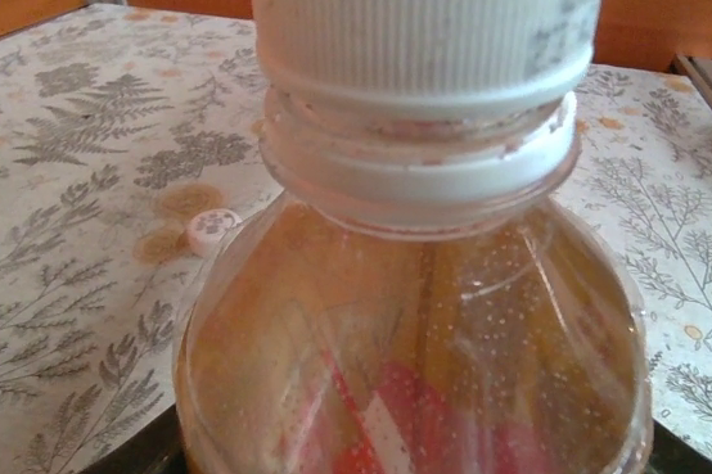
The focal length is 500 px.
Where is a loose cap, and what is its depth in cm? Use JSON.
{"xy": [213, 231], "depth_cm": 27.1}
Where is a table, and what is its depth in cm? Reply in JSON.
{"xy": [84, 159], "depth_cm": 34.0}
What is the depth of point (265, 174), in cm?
33.9
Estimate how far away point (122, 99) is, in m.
0.416
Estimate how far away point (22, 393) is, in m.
0.202
